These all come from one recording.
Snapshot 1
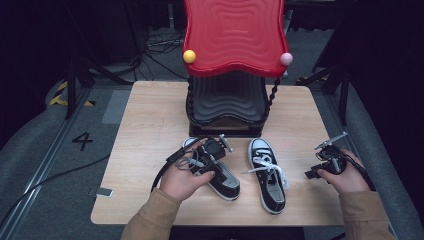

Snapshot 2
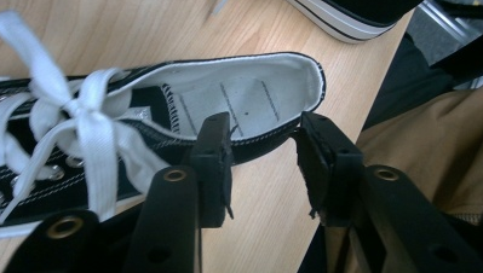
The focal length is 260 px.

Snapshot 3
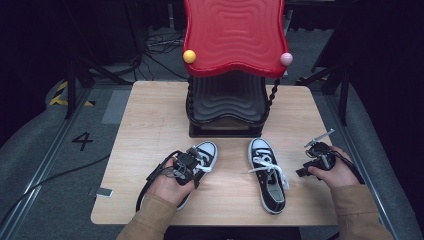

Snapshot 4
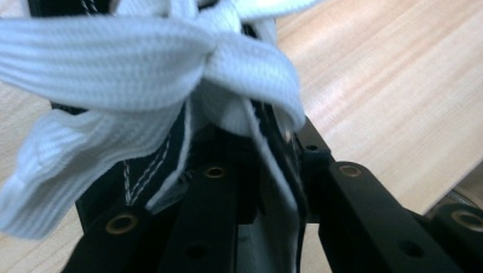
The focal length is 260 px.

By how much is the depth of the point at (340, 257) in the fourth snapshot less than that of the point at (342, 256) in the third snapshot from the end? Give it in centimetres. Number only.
18.7
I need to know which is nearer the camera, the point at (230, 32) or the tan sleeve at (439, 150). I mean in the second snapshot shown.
point at (230, 32)
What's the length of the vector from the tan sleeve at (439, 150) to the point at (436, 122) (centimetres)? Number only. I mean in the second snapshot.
2.8
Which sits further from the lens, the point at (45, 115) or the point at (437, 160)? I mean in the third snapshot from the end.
point at (437, 160)
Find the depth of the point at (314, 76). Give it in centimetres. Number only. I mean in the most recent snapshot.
13.5
